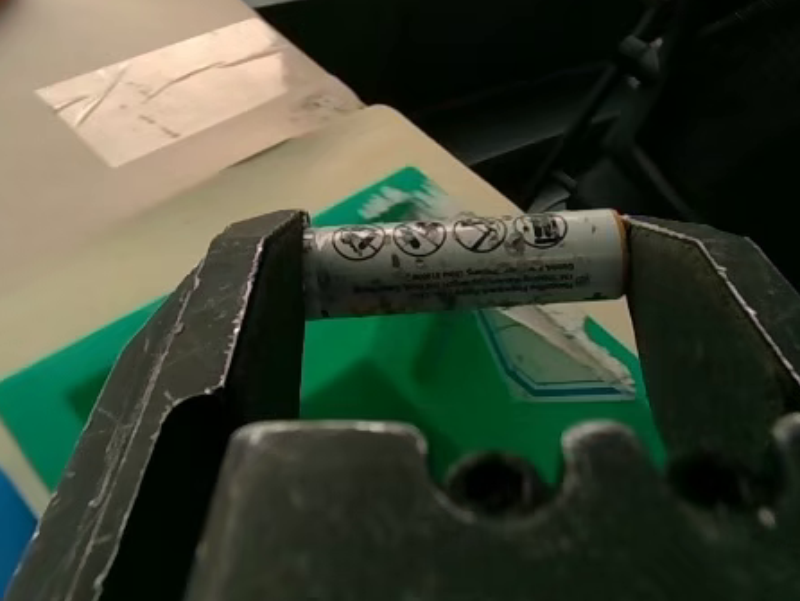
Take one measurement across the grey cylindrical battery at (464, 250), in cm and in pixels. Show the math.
Physical size ~ 1.4 cm
Endpoints: (462, 217), (468, 308)
Size in the image = sqrt((468 - 462)**2 + (308 - 217)**2) = 91 px
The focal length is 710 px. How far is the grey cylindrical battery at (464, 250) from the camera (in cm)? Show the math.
Depth = focal length * physical size / size in the image = 710 * 1.4 / 91 = 10.9 cm
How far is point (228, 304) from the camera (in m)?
0.072
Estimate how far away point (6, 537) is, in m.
0.136
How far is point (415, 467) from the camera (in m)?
0.059
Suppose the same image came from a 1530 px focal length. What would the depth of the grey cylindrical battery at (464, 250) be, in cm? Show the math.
Depth = focal length * physical size / size in the image = 1530 * 1.4 / 91 = 23.5 cm
